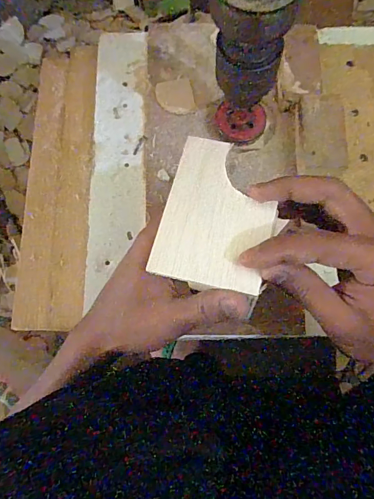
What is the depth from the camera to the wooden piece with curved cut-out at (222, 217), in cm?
24.6
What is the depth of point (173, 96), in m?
0.39
